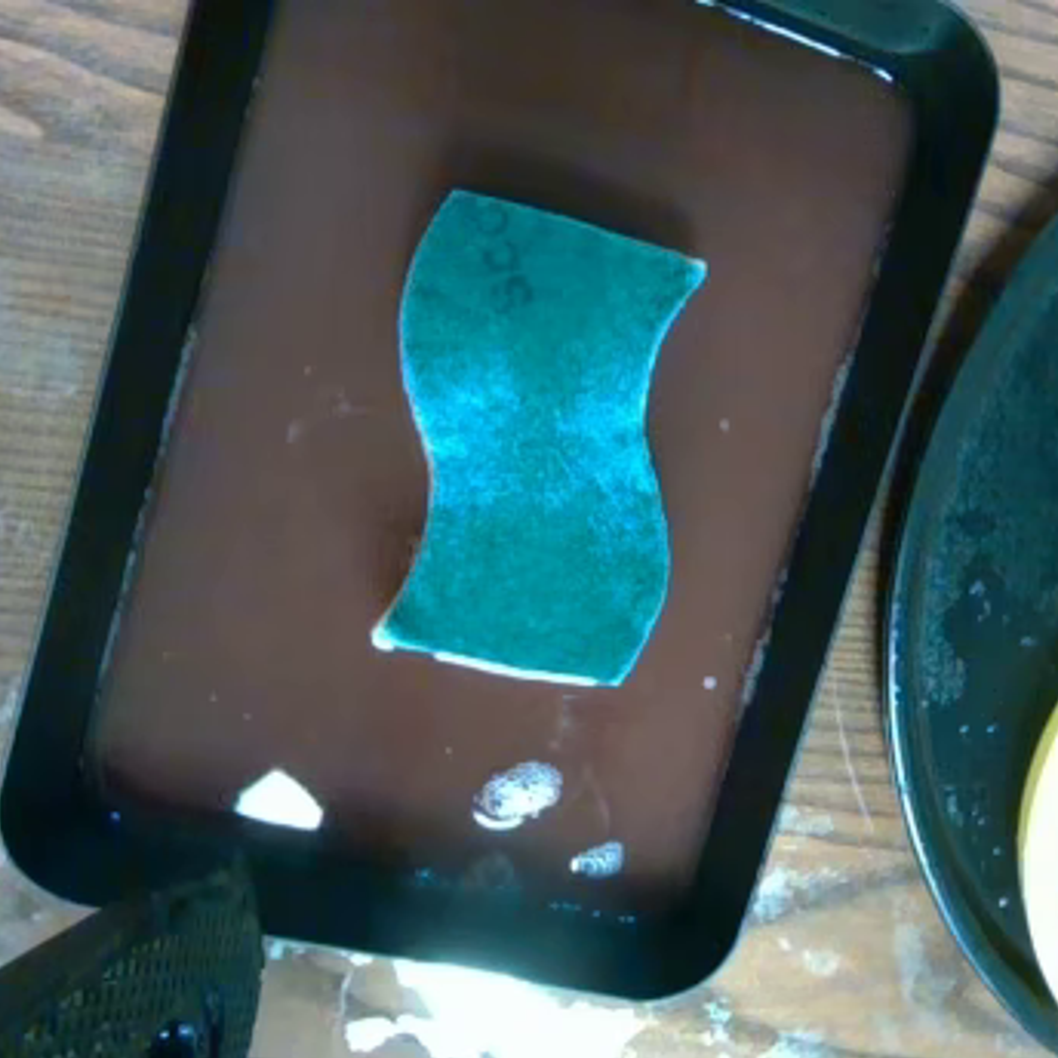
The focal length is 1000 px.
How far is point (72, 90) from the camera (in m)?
0.24
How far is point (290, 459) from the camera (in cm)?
26.2
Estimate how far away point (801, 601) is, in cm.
29.0
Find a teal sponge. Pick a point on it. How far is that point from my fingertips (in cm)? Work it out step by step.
Where the fingertips would meet: pixel (656, 907), depth ≈ 9.5 cm
Teal sponge: pixel (539, 432), depth ≈ 25.4 cm
Ahead = object depth − fingertip depth = 25.4 − 9.5 = 15.9 cm
Right of the fingertips ≈ -3.1 cm
Down from the fingertips ≈ -6.5 cm
Total distance = √(ahead² + right² + down²) = √(15.9² + (-3.1)² + (-6.5)²) = 17.5 cm
